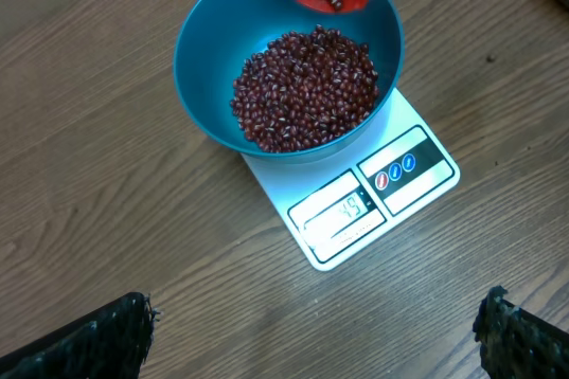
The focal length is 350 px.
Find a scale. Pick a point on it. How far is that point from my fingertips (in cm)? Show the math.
Where the fingertips would meet: pixel (315, 313), depth ≈ 9.5 cm
Scale: pixel (342, 196), depth ≈ 29.9 cm
Ahead = object depth - fingertip depth = 29.9 - 9.5 = 20.4 cm
Right of the fingertips ≈ 2.1 cm
Down from the fingertips ≈ -3.0 cm
Straight-line distance = √(ahead² + right² + down²) = √(20.4² + 2.1² + (-3.0)²) = 20.7 cm
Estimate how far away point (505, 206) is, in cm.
30.1
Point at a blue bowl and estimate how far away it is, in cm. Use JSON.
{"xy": [229, 28], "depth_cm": 29.3}
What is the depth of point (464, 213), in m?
0.303
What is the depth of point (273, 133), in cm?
28.7
